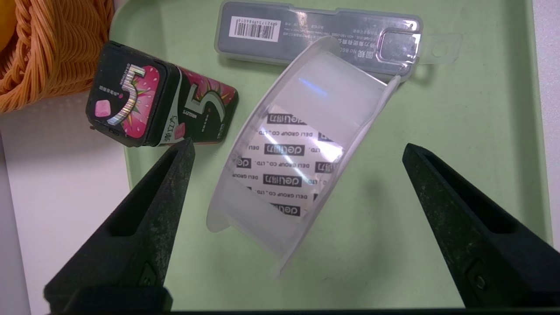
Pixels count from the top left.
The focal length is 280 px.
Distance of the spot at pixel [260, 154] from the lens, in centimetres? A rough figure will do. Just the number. 10
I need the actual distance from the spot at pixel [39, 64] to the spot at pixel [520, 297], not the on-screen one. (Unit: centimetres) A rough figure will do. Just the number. 21
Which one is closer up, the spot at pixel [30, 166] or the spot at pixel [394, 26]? spot at pixel [394, 26]
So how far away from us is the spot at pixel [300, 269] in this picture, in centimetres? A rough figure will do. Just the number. 20
